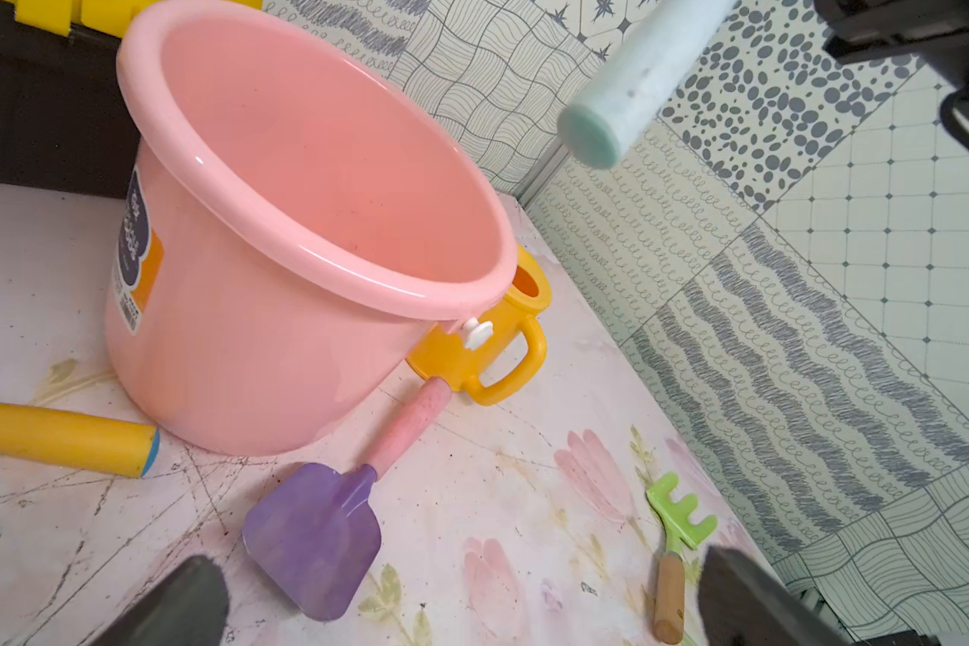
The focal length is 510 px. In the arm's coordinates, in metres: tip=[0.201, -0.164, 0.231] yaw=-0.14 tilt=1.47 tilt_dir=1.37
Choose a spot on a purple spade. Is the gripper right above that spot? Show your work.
Purple spade: pixel (312, 541)
Spot straight below the gripper: below the image
Error right in the image ~ 0.027 m
Error up in the image ~ 0.122 m
Image right, in the arm's axes = (cos(yaw), sin(yaw)) = (cos(-0.14), sin(-0.14)) = (0.990, -0.140)
Image up, in the arm's axes = (-sin(yaw), cos(yaw)) = (0.140, 0.990)
Move = error right * image right + error up * image up = 0.027 * (0.990, -0.140) + 0.122 * (0.140, 0.990) = (0.044, 0.117) m
Goal = tip + move = (0.201, -0.164) + (0.044, 0.117) = (0.245, -0.047) m
Length of the move = sqrt(0.044**2 + 0.117**2) = 0.125 m
Lined up (within 0.02 m)? 0.125 >= 0.02, so no
